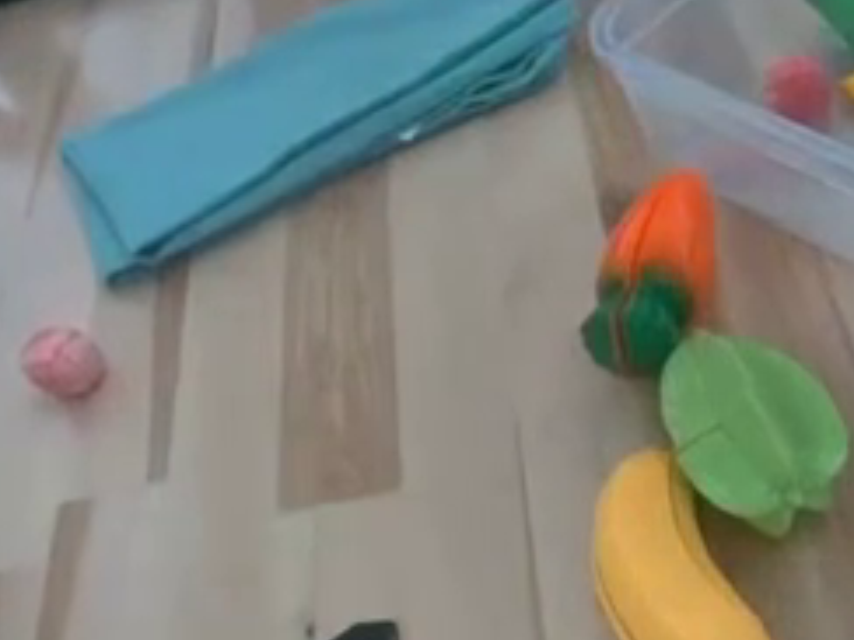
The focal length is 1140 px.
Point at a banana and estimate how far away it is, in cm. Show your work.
Location: (691, 631)
Edge pixels: (618, 631), (721, 578)
Size in the image = √((721 - 618)² + (631 - 578)²) = 116 px
Actual size ≈ 3.3 cm
Distance = focal length × actual size / size in the image = 1140 × 3.3 / 116 = 32.4 cm
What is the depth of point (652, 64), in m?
0.403
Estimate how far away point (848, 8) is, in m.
0.457
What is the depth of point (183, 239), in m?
0.483
